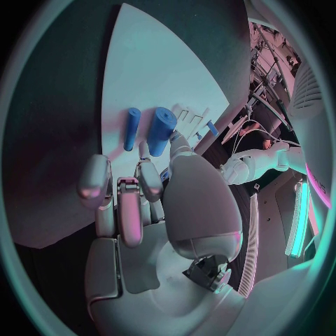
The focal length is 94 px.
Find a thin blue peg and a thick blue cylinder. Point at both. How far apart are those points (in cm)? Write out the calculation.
Thin blue peg: pixel (131, 128), depth: about 10.0 cm
Thick blue cylinder: pixel (161, 131), depth: about 12.0 cm
Offset in the image plane: about 3.4 cm
Depth offset = 12.0 - 10.0 = 2.0 cm
Total distance = sqrt(offset in the image plane^2 + depth offset^2) = sqrt(3.4^2 + 2.0^2) = 3.9 cm
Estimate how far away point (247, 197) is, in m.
2.104
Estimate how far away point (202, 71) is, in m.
0.108
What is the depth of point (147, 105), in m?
0.106
